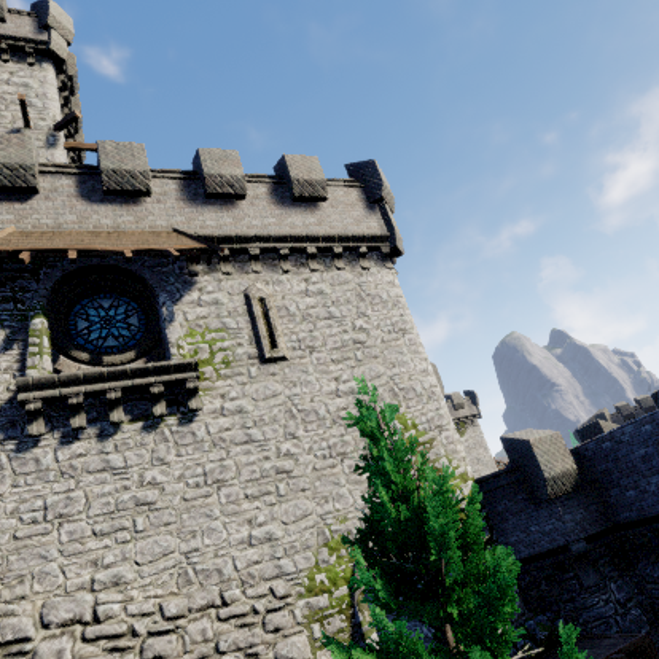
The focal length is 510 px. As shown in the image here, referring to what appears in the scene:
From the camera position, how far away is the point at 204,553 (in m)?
12.4

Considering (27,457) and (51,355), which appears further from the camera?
(51,355)

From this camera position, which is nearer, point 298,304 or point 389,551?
point 389,551

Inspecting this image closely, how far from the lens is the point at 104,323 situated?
50.9 ft

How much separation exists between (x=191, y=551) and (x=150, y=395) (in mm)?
4122

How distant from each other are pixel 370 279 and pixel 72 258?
933 centimetres

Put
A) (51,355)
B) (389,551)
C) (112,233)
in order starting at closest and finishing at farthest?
(389,551), (51,355), (112,233)

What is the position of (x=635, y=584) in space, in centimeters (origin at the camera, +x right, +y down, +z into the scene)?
(940, 783, 1454)

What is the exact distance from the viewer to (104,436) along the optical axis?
13.1 metres

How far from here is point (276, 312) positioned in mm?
16450

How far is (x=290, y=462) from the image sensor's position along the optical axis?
14159mm

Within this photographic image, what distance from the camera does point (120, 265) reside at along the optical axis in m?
15.6

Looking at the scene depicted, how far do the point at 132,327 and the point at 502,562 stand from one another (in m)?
13.3

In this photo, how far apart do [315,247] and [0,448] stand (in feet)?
35.1

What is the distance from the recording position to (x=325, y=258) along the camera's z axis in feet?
60.0

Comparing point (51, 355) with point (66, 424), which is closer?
point (66, 424)

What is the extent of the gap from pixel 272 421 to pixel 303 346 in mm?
2714

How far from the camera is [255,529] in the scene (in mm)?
13003

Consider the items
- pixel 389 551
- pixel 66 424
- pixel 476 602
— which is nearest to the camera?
pixel 476 602

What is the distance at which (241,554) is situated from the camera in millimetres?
12610

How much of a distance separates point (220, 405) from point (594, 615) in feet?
40.4

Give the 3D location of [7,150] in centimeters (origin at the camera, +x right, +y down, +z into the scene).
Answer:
(-898, -500, 1540)

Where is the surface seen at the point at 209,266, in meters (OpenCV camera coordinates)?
(-3.71, -1.95, 16.61)
